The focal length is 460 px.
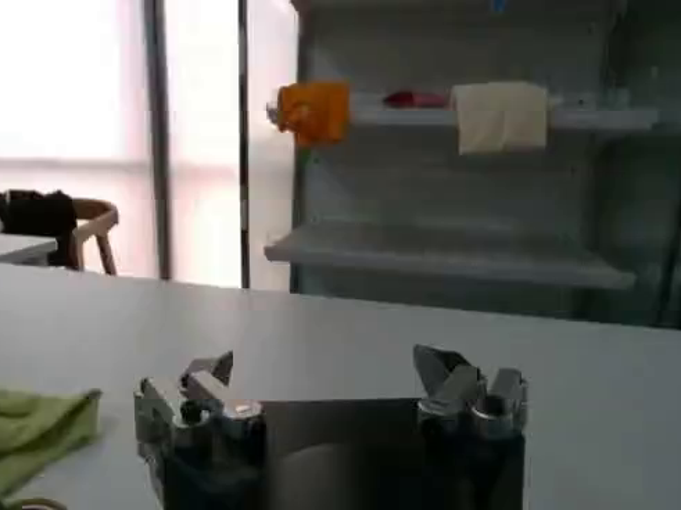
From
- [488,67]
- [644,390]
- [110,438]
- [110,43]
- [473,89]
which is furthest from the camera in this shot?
[110,43]

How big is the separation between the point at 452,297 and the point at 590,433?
3.837 feet

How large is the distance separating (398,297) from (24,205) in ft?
4.95

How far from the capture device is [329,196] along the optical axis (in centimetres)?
156.8

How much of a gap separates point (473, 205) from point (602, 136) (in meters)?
0.40

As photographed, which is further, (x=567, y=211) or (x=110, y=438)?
(x=567, y=211)

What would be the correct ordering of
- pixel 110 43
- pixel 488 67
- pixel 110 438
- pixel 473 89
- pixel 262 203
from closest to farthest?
pixel 110 438, pixel 473 89, pixel 262 203, pixel 488 67, pixel 110 43

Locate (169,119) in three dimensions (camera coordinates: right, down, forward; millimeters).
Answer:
(-713, -563, 1887)

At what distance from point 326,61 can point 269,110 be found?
419 mm

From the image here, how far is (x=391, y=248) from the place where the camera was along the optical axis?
126.5cm

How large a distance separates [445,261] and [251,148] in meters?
0.56

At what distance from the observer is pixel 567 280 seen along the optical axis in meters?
1.12

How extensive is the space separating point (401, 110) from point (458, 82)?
0.41m

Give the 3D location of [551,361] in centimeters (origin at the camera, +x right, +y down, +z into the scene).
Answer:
(22.3, 11.3, 49.5)

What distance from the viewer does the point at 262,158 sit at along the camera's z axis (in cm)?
122.7

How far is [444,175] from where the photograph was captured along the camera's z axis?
1476 millimetres

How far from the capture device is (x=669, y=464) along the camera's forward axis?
13.30 inches

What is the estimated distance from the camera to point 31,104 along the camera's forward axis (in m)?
2.04

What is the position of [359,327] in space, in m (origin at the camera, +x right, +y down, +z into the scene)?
(0.023, 0.089, 0.564)

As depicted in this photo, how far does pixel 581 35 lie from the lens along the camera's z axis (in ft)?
4.43

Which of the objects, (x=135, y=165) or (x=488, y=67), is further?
(x=135, y=165)

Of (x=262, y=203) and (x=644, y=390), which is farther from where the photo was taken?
(x=262, y=203)

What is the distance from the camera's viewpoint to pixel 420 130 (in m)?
1.46
